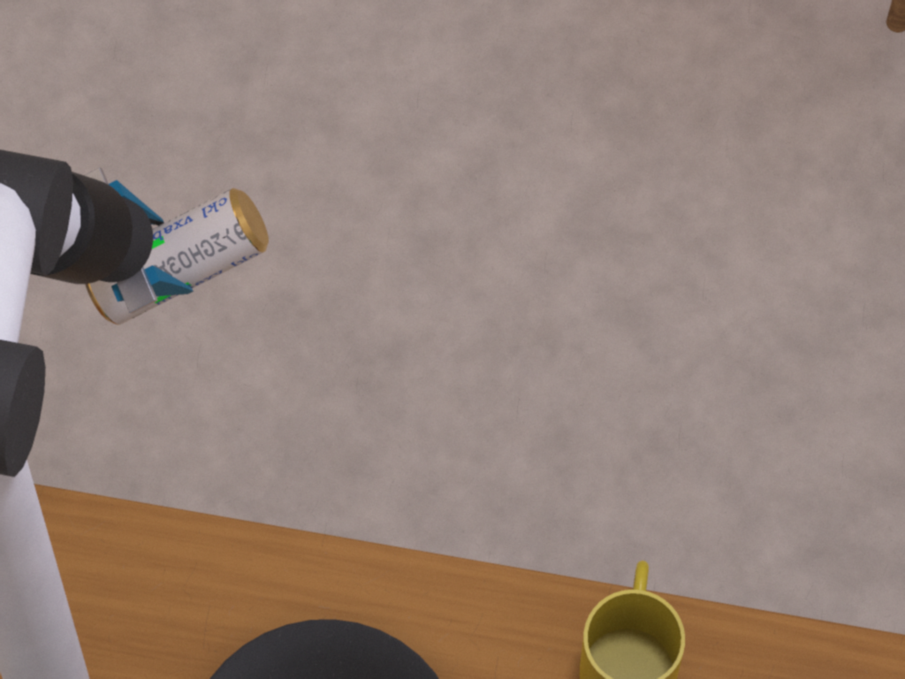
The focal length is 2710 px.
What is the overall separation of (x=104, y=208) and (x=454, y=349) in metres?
1.39

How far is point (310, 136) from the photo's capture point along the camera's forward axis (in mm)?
3282

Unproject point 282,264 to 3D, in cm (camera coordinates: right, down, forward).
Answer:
(-20.2, -8.9, 321.7)

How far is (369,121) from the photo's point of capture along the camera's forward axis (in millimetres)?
3289

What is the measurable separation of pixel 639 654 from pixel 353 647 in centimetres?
23.0

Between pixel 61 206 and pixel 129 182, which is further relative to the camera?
pixel 129 182

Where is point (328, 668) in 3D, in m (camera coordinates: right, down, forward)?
(-0.100, 0.264, 2.175)

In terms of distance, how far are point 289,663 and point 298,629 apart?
28 mm

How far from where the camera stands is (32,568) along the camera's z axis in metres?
1.65

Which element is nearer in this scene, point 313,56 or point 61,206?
point 61,206

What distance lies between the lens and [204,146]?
327.9 centimetres

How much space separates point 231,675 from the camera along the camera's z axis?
2.17 m

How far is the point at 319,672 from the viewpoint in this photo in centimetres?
217.5

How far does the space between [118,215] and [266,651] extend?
0.49m

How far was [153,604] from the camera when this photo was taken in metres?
2.21

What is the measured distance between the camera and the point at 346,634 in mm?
2176

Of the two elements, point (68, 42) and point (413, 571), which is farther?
point (68, 42)
